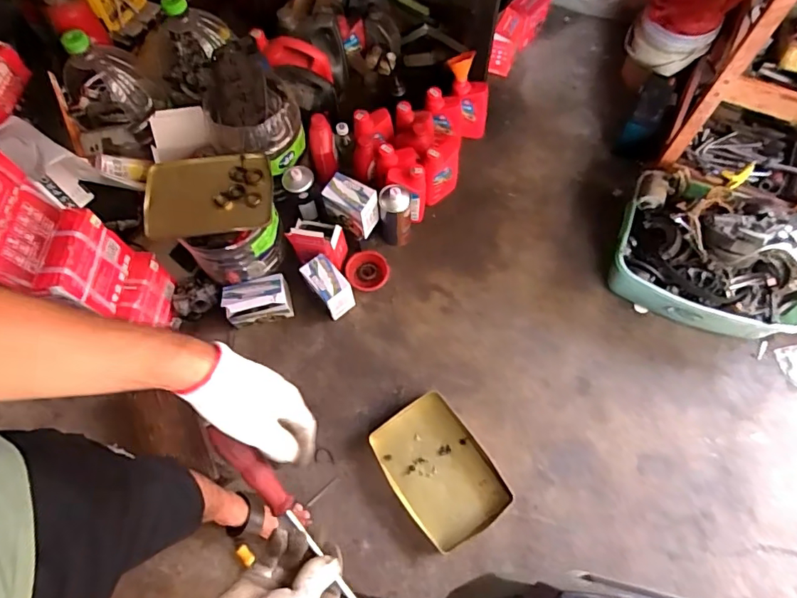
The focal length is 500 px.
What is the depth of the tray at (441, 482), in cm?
118.2
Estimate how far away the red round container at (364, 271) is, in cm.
138.1
